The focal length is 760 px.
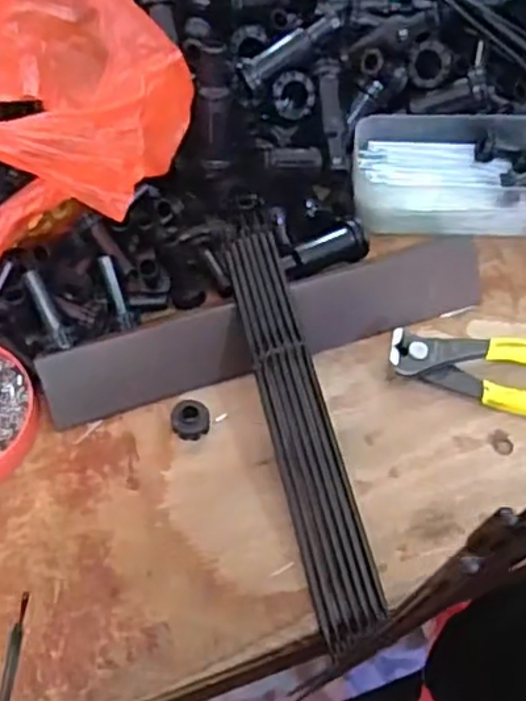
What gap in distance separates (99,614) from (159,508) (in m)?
0.058

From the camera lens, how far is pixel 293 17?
1.565 ft

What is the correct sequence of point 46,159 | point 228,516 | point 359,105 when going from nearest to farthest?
point 46,159 → point 228,516 → point 359,105

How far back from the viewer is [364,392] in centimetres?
40.0

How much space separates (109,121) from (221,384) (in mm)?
137

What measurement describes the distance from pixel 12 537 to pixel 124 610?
0.065 m

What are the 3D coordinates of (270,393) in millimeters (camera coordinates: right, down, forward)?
(4, 23, 376)

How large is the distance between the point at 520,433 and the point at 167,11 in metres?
0.303

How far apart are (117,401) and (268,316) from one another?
0.088 m

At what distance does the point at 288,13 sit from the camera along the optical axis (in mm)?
478

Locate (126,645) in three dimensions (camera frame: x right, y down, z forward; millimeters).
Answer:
(-59, 128, 319)

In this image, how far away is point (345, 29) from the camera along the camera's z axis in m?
0.471

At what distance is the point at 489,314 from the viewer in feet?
1.420

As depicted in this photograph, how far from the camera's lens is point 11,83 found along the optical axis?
385 millimetres

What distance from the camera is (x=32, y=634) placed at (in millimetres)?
321

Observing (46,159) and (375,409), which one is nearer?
(46,159)

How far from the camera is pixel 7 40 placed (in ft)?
1.255

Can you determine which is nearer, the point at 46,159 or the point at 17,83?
the point at 46,159

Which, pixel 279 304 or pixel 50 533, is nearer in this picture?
pixel 50 533

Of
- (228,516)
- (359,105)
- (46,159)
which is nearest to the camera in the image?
(46,159)

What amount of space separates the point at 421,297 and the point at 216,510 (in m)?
0.159

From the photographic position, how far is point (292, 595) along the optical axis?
1.099 ft

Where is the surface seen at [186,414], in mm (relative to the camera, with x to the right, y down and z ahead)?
(-38, 33, 378)
